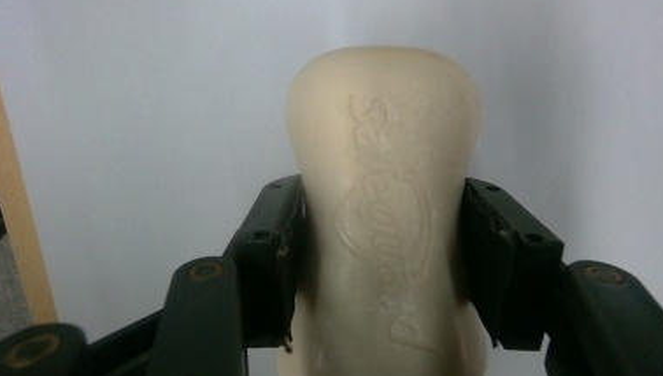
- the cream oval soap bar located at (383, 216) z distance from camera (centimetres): 7
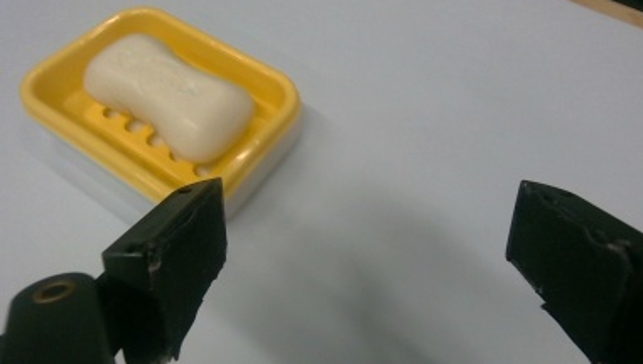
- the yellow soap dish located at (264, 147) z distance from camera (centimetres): 18
